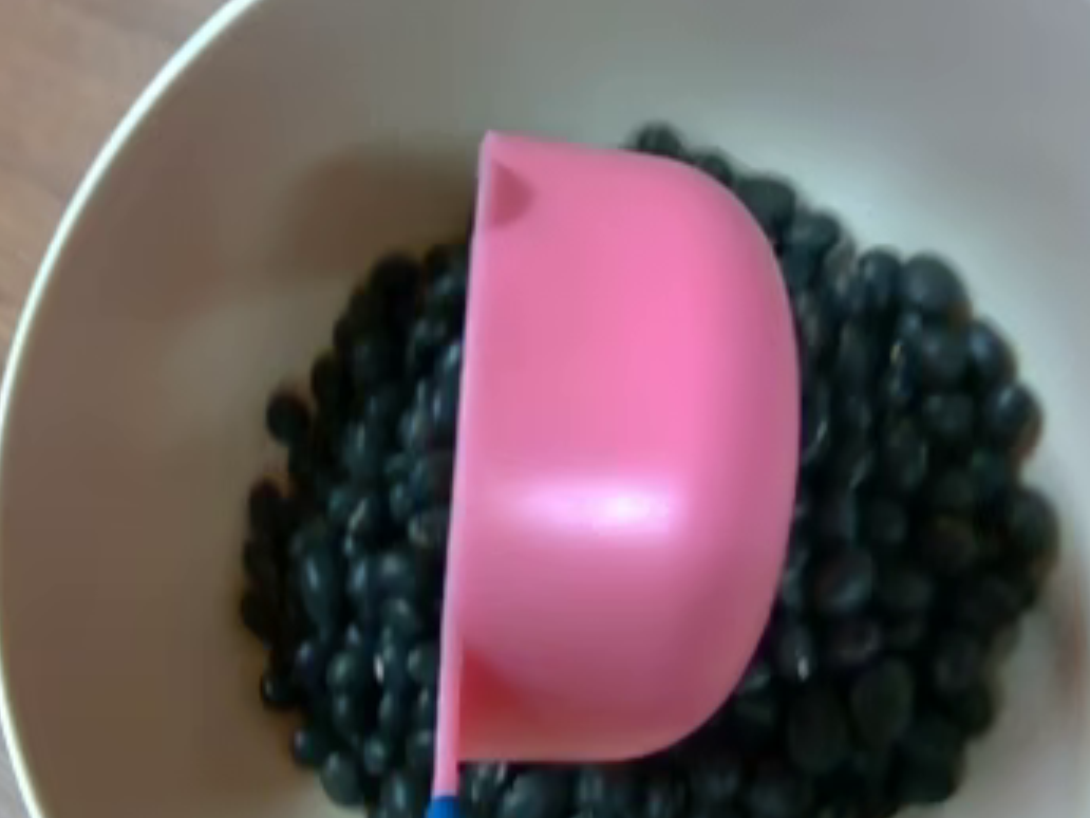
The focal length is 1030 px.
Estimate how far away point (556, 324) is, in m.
0.10
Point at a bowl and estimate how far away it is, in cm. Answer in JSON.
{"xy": [983, 96], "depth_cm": 12.7}
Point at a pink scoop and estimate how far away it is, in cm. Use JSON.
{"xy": [625, 480], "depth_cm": 9.3}
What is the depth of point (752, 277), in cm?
10.4
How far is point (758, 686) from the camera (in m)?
0.15
